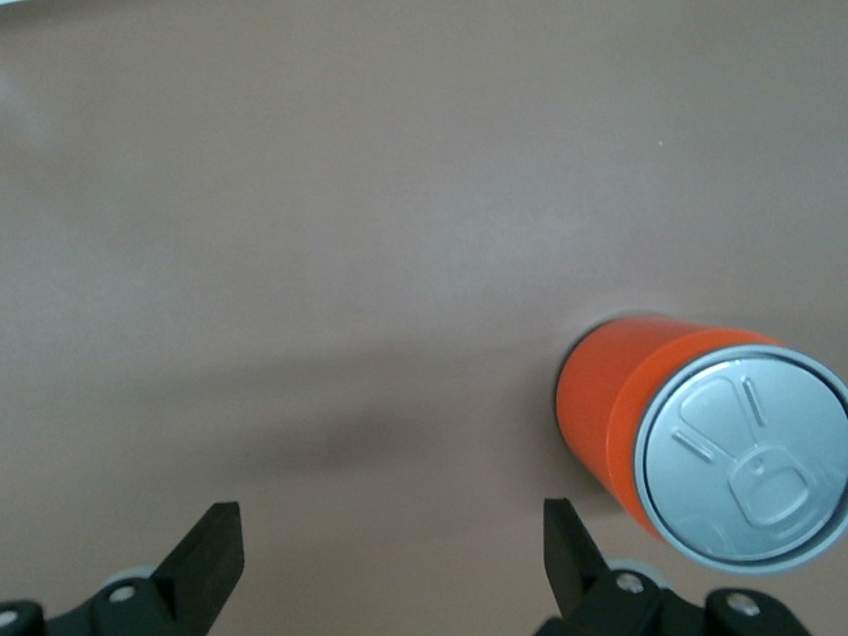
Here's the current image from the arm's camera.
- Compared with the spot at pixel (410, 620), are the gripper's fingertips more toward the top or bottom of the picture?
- Top
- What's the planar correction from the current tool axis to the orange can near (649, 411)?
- 6.6 in to the right, 1.0 in down
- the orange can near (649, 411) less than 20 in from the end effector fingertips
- Yes
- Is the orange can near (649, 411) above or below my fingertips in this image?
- Above
